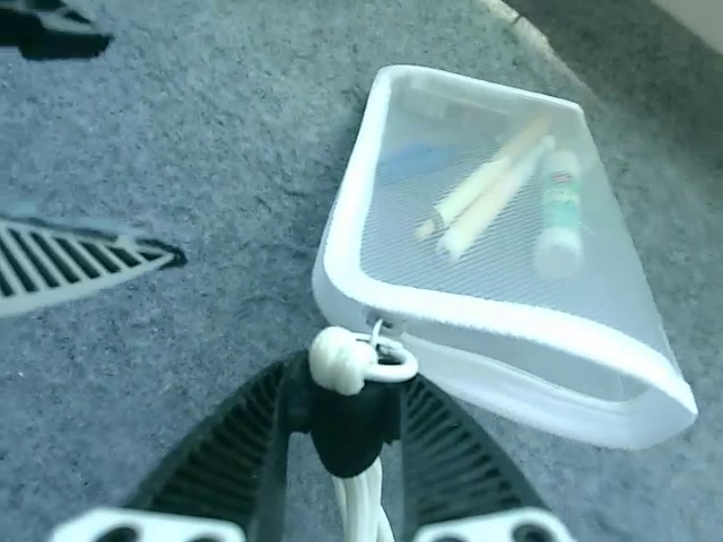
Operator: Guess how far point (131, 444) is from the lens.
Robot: 0.221 m
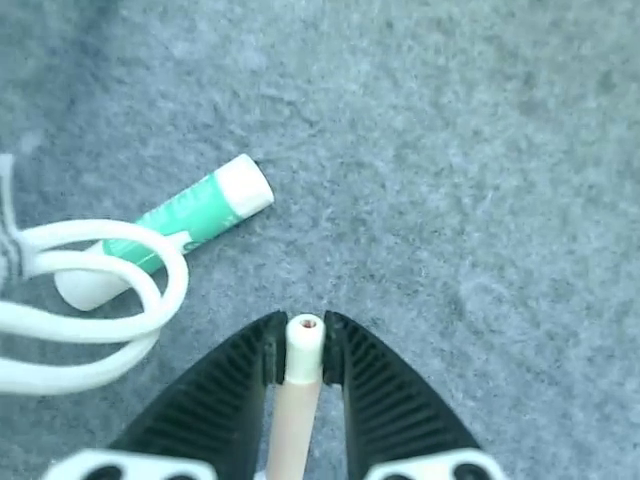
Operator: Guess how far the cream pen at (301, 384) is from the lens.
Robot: 0.124 m
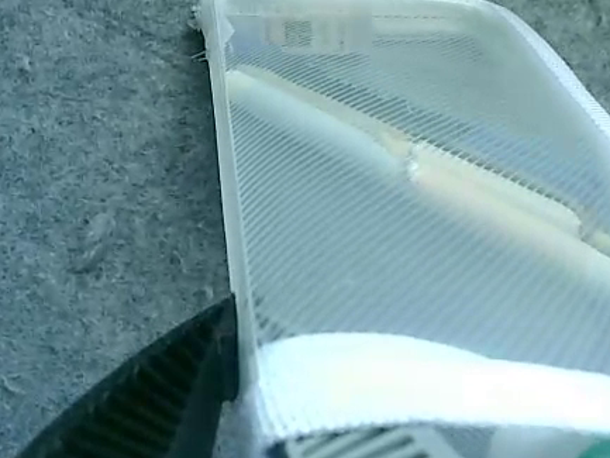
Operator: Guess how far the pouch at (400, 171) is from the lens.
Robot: 0.224 m
